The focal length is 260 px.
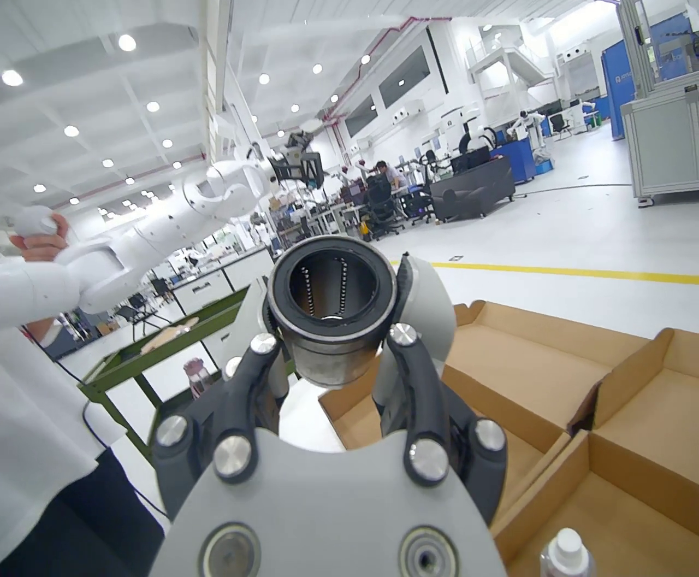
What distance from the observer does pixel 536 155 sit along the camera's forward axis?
4.34 metres

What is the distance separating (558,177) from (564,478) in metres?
4.83

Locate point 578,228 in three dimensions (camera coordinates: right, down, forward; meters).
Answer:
(2.022, -0.445, 2.046)

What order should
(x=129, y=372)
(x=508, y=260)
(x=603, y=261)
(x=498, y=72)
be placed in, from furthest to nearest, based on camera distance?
1. (x=498, y=72)
2. (x=508, y=260)
3. (x=603, y=261)
4. (x=129, y=372)

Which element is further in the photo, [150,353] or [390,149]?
[390,149]

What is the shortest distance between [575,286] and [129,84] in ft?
21.59

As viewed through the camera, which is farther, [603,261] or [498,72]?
[498,72]

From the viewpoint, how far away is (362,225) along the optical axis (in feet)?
16.23

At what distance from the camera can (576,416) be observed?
0.27m

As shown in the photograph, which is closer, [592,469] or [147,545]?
[592,469]

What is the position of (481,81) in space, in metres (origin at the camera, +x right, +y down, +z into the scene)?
(3.496, -4.809, 5.918)

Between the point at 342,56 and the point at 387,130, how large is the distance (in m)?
2.24

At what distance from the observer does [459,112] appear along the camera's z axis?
12.001 ft

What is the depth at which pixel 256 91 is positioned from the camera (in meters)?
5.98

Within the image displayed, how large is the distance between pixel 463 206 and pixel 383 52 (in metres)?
5.92

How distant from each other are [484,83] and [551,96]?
4.987ft

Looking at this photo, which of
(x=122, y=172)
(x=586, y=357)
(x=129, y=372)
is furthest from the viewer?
(x=122, y=172)

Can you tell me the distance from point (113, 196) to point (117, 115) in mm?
2790

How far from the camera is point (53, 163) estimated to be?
16.401ft

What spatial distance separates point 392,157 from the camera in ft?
25.13

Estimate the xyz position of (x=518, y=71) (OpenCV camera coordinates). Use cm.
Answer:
(402.3, -462.9, 528.5)

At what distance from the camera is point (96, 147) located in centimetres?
528.9

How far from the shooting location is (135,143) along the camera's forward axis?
574.8cm
